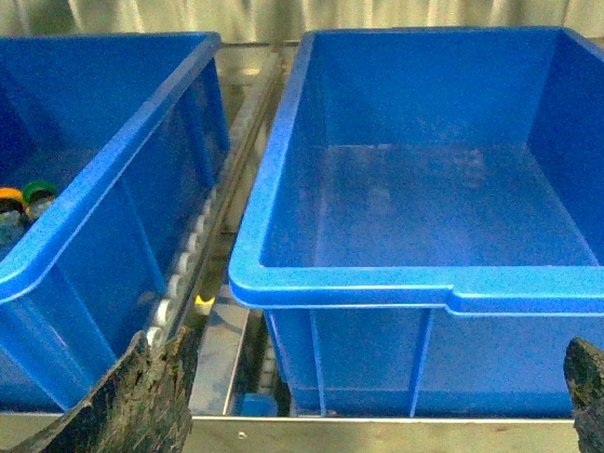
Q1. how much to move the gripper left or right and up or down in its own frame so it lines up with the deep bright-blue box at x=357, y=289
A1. left: 0.2 cm and down: 5.9 cm

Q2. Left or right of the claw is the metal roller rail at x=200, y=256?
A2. left

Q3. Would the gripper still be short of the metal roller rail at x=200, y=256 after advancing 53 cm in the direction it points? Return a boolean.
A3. false

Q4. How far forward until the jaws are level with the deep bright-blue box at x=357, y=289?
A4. 10.7 cm

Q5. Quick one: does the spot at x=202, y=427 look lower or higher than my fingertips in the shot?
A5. lower

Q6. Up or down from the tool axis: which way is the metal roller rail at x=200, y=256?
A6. down

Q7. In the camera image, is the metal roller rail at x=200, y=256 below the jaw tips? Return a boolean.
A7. false

